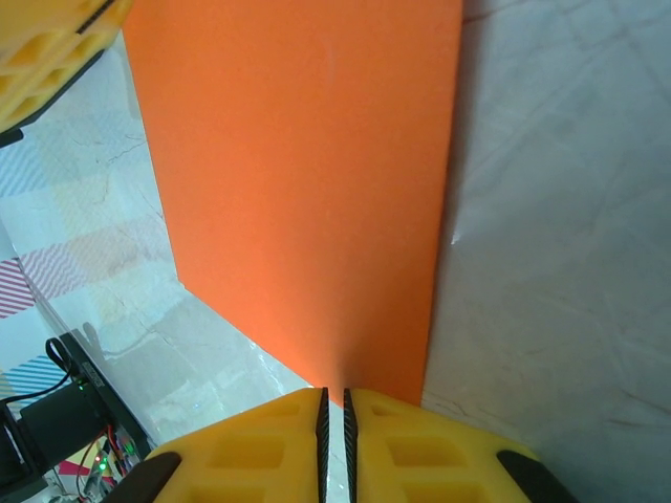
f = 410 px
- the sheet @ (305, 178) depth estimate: 8 cm
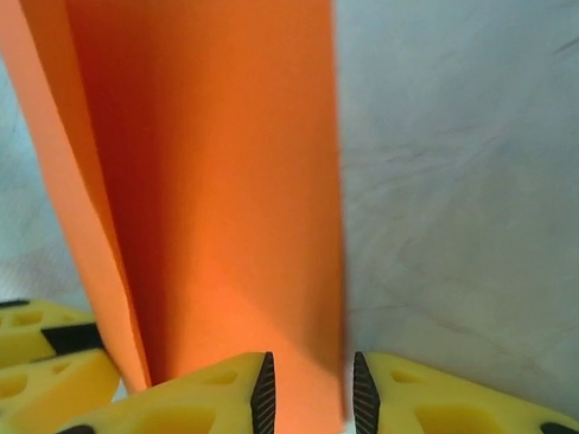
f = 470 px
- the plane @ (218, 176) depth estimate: 10 cm
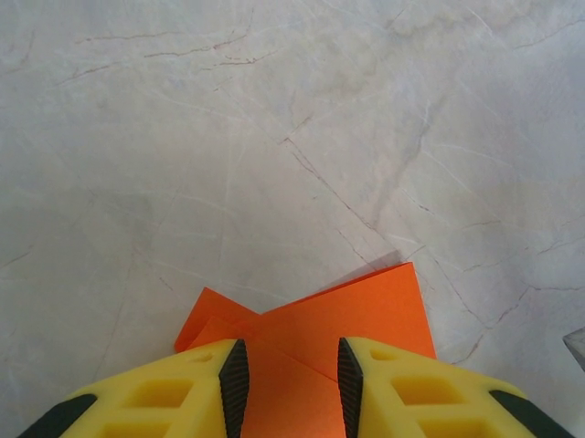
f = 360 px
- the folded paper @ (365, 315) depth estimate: 11 cm
